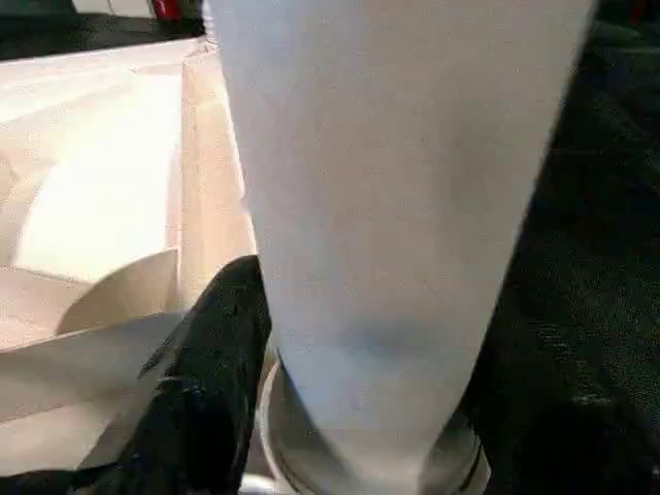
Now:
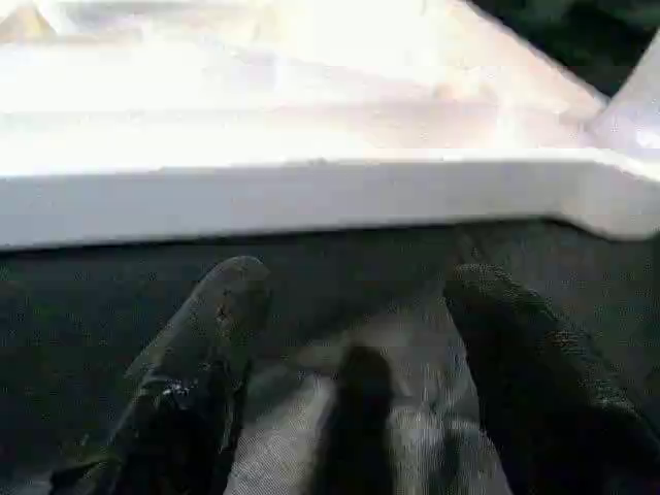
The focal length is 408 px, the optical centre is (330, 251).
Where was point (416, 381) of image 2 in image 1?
out of view
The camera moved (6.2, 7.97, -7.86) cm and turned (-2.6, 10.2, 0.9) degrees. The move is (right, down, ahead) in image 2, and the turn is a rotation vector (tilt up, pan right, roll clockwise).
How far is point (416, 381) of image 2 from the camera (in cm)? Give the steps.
Match in image 1: out of view, so can't triangulate
Estimated depth ≈ 13.0 cm
